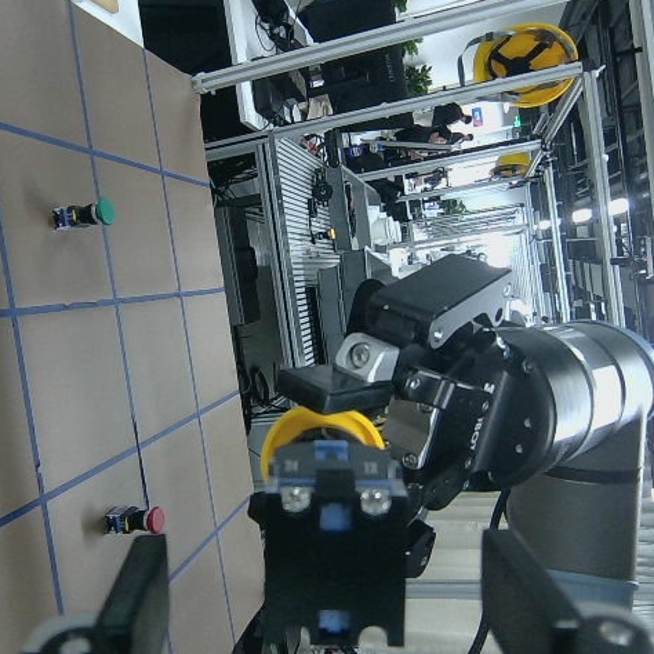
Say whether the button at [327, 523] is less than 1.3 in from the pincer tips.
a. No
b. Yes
a
